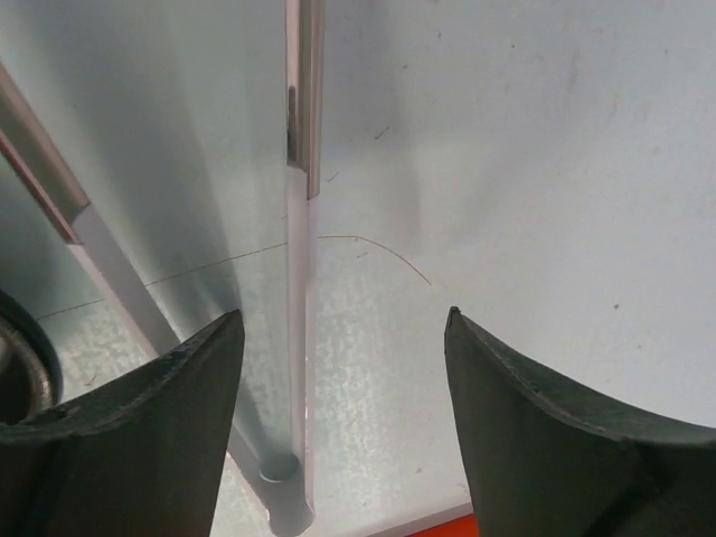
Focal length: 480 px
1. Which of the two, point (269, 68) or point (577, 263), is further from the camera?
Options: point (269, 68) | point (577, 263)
point (577, 263)
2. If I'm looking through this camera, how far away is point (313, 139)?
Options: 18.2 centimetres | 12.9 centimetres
12.9 centimetres
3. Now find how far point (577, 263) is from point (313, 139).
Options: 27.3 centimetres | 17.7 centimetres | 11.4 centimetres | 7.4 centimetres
11.4 centimetres
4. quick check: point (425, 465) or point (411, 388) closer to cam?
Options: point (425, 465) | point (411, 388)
point (411, 388)
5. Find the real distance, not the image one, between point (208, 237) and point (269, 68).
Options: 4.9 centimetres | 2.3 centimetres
4.9 centimetres
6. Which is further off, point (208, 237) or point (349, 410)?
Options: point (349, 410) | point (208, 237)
point (349, 410)
